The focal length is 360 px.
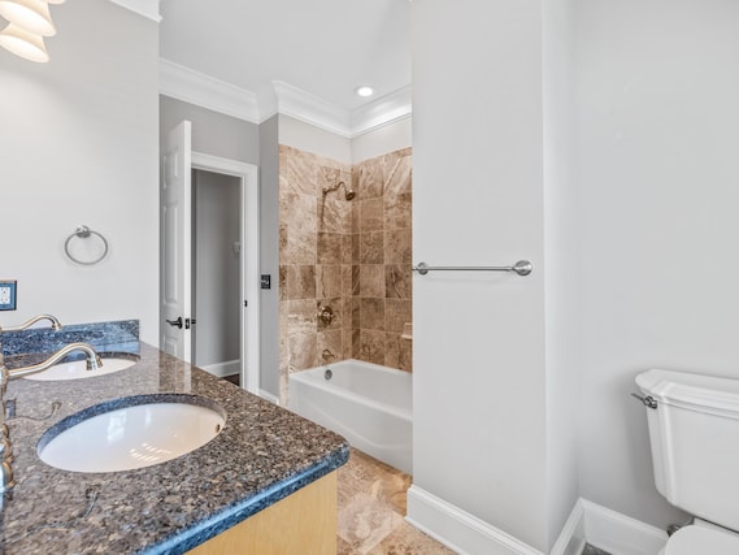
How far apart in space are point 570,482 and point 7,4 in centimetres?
272

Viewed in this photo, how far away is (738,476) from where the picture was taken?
1.17m

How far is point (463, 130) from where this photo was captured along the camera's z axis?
154 cm

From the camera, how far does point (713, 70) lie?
1.40 meters

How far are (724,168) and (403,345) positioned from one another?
85.6 inches

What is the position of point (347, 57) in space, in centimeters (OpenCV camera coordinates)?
(-15, -148, 244)

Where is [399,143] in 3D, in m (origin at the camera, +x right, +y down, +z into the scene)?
(0.24, -1.11, 3.02)

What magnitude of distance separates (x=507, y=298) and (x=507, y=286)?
45 mm

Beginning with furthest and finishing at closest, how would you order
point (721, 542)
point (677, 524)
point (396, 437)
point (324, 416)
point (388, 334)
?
point (388, 334) > point (324, 416) > point (396, 437) > point (677, 524) > point (721, 542)

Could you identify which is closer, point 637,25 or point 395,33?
point 637,25

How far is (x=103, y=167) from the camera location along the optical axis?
5.51ft

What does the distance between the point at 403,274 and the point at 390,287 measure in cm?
18

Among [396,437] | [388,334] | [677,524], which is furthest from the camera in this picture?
[388,334]

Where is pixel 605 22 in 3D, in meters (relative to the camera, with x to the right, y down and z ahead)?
(1.03, -1.11, 1.63)

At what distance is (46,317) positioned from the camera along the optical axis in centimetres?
119

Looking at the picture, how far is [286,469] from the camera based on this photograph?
64cm

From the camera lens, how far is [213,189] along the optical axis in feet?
13.4

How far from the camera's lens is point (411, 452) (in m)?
2.11

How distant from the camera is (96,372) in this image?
4.12ft

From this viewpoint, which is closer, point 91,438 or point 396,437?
point 91,438

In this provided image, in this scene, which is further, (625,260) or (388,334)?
(388,334)

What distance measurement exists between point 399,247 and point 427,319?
1420 mm

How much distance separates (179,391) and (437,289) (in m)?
1.08
